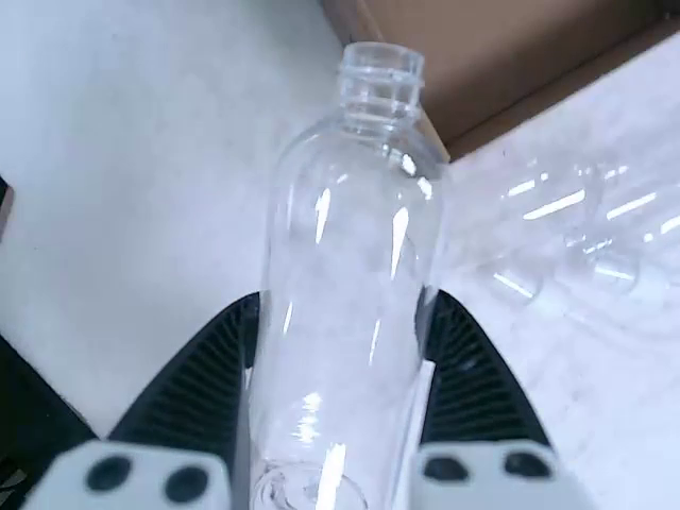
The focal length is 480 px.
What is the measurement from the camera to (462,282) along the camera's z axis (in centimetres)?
25.5

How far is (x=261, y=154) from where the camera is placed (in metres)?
0.23

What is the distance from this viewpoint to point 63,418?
0.820ft

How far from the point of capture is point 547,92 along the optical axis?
0.801 feet

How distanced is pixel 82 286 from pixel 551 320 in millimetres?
243

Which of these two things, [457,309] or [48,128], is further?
[48,128]

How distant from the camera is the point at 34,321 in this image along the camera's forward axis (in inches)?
9.21

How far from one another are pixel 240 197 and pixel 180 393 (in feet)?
0.51

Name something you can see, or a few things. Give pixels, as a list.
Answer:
- topless bottle (351, 234)

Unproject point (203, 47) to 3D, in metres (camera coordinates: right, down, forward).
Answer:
(-0.068, -0.098, 0.226)

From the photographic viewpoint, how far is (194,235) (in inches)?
9.31

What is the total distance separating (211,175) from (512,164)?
153 millimetres

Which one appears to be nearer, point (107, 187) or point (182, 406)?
point (182, 406)

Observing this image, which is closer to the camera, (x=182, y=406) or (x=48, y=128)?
(x=182, y=406)

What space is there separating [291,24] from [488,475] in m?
0.22

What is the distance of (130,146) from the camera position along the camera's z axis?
0.748 ft

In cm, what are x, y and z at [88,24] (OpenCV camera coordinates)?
(-11.9, -10.6, 22.0)

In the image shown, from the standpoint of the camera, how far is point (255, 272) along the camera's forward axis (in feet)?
0.80
